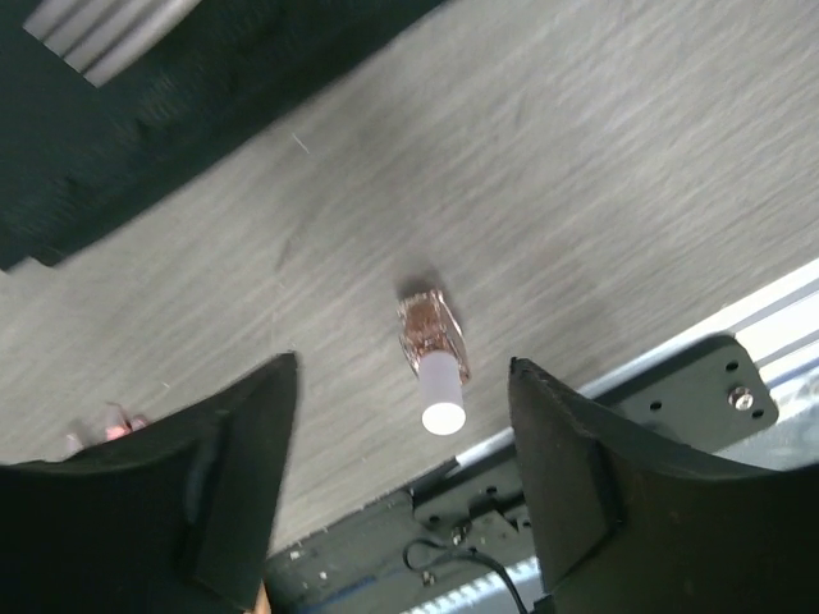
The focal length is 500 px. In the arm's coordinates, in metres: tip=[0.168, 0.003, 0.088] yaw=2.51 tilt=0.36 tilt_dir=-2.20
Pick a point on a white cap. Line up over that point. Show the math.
White cap: at (439, 374)
Spot straight below the gripper: (405, 256)
Error right in the picture ≈ 0.014 m
Error up in the picture ≈ -0.026 m
Picture right, in the arm's axes = (cos(yaw), sin(yaw)) = (cos(2.51), sin(2.51)) = (-0.807, 0.590)
Picture up, in the arm's axes = (-sin(yaw), cos(yaw)) = (-0.590, -0.807)
Move = error right × picture right + error up × picture up = 0.014 × (-0.807, 0.590) + (-0.026) × (-0.590, -0.807) = (0.004, 0.029) m
Target = tip + move = (0.168, 0.003) + (0.004, 0.029) = (0.172, 0.032) m
Length of the move = √(0.004² + 0.029²) = 0.029 m
Already lined up (within 0.02 m)? 0.029 ≥ 0.02, so no
